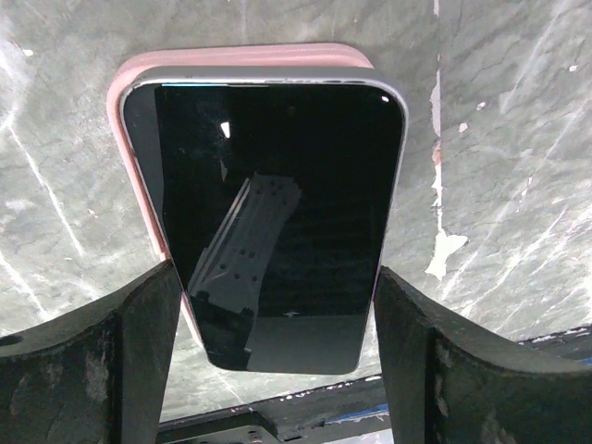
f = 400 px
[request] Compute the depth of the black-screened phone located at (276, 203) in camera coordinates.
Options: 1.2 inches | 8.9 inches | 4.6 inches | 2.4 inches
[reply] 4.6 inches
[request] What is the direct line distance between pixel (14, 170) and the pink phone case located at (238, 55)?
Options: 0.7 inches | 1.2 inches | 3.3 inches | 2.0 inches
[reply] 3.3 inches
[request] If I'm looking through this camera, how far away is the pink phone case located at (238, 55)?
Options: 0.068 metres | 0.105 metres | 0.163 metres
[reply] 0.105 metres
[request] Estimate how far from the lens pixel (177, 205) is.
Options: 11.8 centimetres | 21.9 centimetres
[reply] 11.8 centimetres
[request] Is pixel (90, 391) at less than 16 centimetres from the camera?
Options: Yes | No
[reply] Yes
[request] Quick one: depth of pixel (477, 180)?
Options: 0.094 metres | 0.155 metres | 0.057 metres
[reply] 0.155 metres
